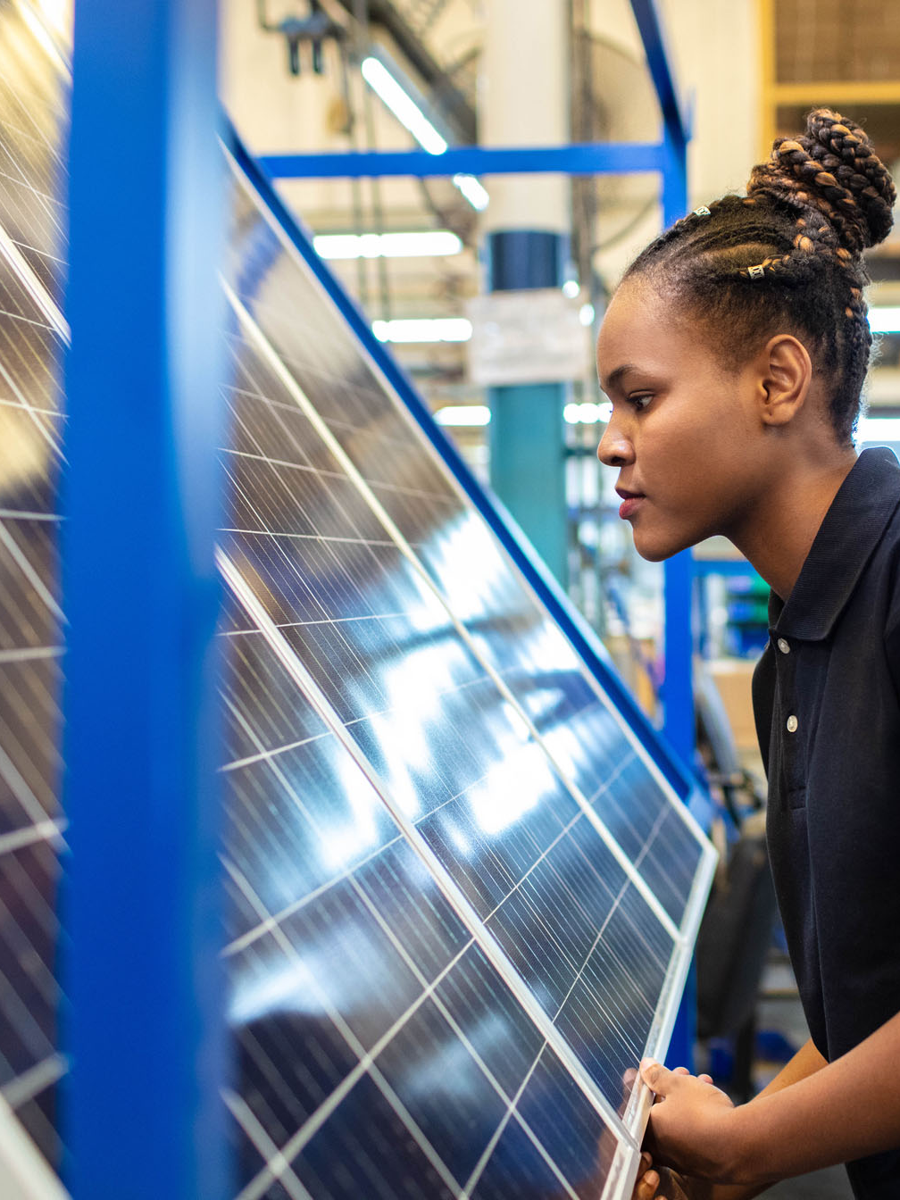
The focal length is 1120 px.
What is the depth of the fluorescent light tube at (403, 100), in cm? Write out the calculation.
Edges: (364, 59), (442, 153)
Physical size ≈ 43.2 cm
Apparent size = sqrt((442 - 364)^2 + (153 - 59)^2) = 122 px
Distance from the camera = focal length * physical size / apparent size = 1120 * 43.2 / 122 = 396.6 cm
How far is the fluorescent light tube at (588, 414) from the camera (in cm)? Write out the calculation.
Edges: (563, 414), (611, 412)
Physical size ≈ 19.0 cm
Apparent size = sqrt((611 - 563)^2 + (414 - 412)^2) = 48 px
Distance from the camera = focal length * physical size / apparent size = 1120 * 19.0 / 48 = 443.3 cm
